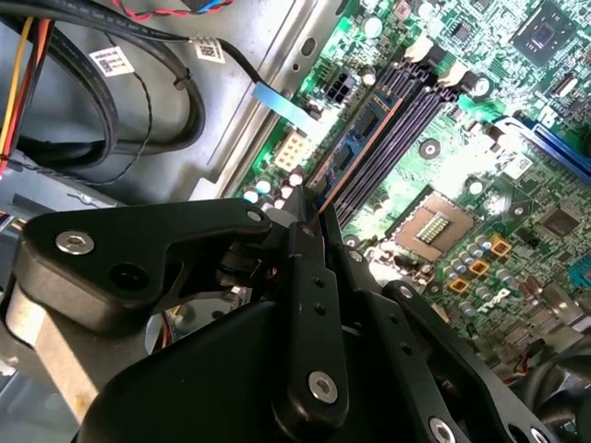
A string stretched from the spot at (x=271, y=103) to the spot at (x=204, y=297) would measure 106 millimeters.
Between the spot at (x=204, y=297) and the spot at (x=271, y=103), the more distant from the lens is the spot at (x=271, y=103).
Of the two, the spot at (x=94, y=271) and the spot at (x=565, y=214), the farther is the spot at (x=565, y=214).
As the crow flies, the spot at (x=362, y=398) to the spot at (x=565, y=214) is 223 millimeters.
